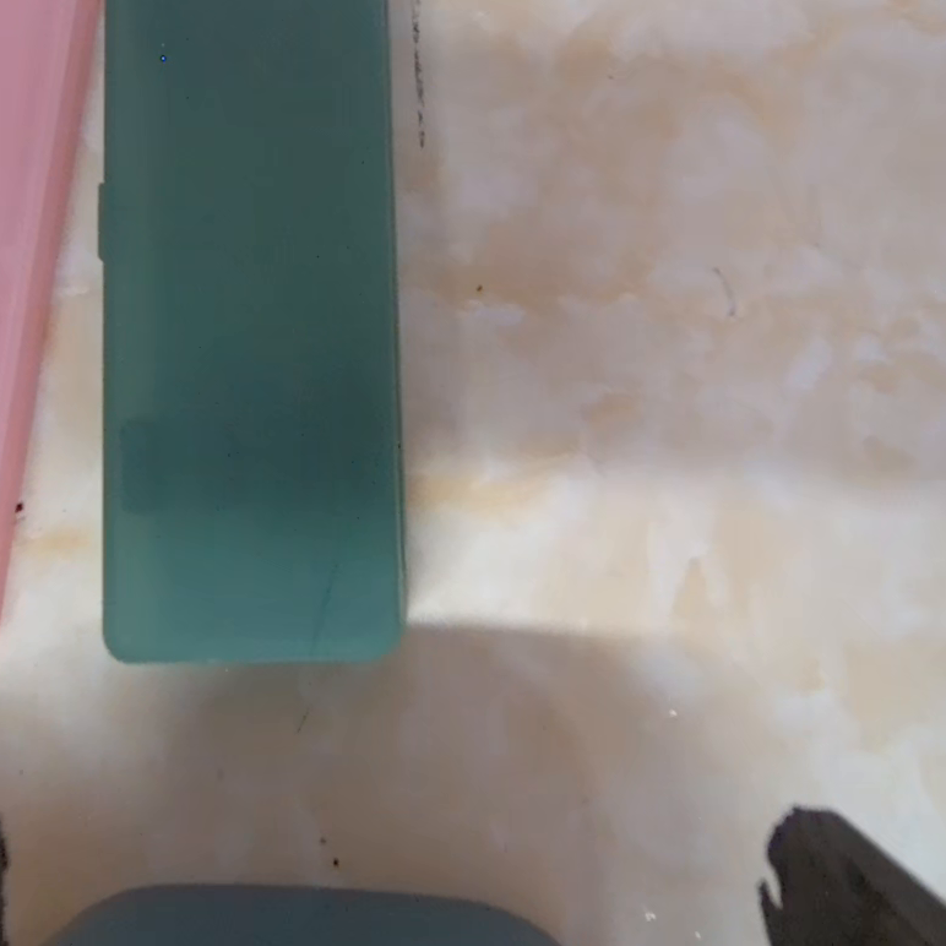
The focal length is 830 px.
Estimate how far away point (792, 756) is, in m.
0.200
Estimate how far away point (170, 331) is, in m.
0.199
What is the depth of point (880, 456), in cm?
20.5
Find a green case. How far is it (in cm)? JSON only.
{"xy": [253, 403], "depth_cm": 19.6}
